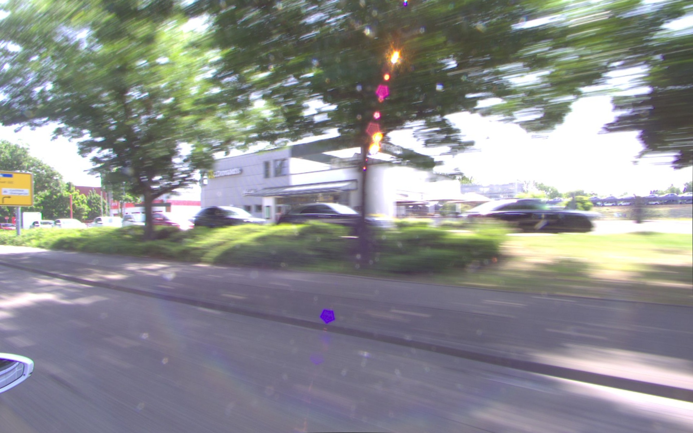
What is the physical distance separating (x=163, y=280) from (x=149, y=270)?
7.46 feet

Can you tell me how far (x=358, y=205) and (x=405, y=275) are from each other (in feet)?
6.97

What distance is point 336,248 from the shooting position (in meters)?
11.5

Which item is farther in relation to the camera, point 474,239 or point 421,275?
point 474,239

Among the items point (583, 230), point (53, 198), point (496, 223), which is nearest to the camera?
point (496, 223)

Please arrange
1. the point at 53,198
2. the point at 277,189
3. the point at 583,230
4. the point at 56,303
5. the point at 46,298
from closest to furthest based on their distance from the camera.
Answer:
the point at 56,303 < the point at 46,298 < the point at 583,230 < the point at 277,189 < the point at 53,198

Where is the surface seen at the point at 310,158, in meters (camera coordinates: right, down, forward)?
(-3.71, -6.35, 36.34)

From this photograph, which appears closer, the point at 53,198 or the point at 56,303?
the point at 56,303

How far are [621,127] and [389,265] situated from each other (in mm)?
5401

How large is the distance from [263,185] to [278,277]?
28837mm

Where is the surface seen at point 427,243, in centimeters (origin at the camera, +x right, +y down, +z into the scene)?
(241, 59, 1060)

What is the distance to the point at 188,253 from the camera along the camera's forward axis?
1250cm

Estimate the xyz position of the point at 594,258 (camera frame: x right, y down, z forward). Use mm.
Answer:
(6340, 887, 9089)

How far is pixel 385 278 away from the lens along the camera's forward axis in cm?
834

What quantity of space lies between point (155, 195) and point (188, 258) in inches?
237

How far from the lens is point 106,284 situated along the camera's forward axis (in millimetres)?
8974

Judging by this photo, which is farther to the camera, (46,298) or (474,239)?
(474,239)

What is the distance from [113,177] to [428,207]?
25.7 m

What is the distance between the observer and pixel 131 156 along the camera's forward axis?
47.9 feet

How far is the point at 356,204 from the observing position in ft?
30.9

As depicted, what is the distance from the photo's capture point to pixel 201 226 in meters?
16.6

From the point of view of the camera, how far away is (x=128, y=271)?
10.7 m

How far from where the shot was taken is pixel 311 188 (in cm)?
2987
